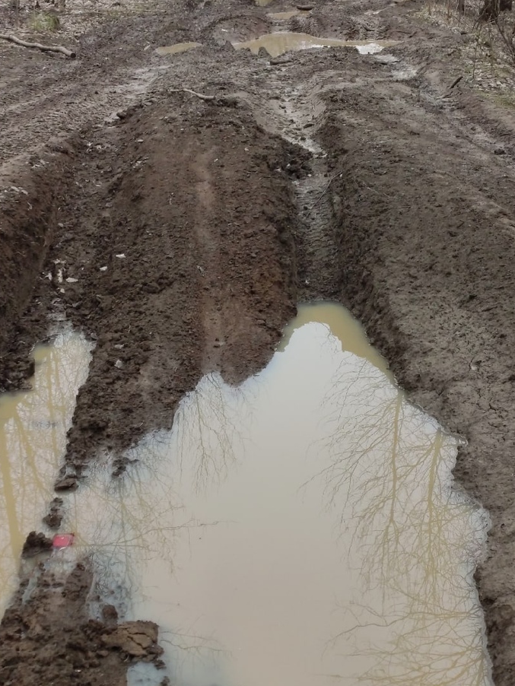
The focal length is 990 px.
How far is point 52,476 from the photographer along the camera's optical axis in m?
6.07

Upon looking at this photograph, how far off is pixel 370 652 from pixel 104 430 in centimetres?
244

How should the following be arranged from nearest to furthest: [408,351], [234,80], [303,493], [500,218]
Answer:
[303,493] → [408,351] → [500,218] → [234,80]

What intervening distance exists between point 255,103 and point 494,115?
9.63ft

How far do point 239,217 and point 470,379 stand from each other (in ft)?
10.3

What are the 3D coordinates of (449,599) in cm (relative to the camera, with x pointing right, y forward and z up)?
(99, 510, -131)

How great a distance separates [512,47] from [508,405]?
27.5 ft

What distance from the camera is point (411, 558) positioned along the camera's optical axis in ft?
17.7

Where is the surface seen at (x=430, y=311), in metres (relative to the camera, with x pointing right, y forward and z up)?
(1.35, 7.67, 0.25)

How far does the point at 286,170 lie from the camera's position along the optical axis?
34.1 feet

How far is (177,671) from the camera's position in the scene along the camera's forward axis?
4590 millimetres

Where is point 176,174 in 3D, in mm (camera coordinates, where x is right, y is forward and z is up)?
(-793, 9741, 1660)

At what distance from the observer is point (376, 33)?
1828 centimetres

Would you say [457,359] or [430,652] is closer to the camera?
[430,652]

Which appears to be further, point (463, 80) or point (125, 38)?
point (125, 38)

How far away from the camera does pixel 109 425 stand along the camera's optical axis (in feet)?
21.2

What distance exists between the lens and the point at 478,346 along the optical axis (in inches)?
281

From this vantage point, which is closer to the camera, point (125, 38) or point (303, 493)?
point (303, 493)

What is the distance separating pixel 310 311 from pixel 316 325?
288mm

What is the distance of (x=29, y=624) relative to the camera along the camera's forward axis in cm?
477

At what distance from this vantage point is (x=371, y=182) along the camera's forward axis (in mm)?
9541

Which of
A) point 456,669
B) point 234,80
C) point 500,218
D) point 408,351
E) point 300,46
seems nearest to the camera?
point 456,669

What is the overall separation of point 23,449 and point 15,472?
258 mm
